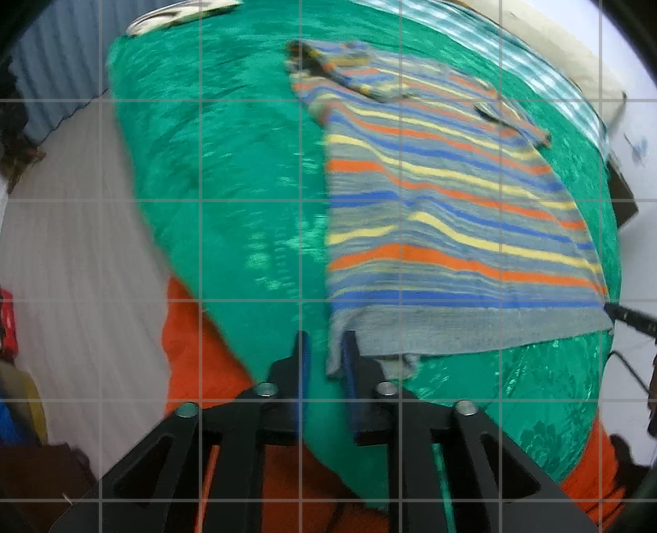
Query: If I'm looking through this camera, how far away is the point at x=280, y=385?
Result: About 82 millimetres.
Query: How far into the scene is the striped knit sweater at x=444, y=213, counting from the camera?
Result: About 175 millimetres.
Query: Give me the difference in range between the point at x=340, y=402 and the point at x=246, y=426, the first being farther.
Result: About 57 millimetres.
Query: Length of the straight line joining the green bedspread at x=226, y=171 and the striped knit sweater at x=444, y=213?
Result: About 161 millimetres.
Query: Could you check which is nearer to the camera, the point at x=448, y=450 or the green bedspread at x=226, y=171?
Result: The point at x=448, y=450.
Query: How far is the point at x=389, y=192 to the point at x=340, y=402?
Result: About 132 millimetres.
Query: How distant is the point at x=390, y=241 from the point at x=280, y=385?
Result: About 102 millimetres.
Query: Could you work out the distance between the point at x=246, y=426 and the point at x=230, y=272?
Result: About 99 millimetres.
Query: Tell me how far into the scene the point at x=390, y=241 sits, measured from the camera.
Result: About 149 millimetres.
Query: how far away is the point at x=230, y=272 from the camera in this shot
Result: About 144 millimetres.
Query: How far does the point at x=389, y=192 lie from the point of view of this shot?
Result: About 166 millimetres.
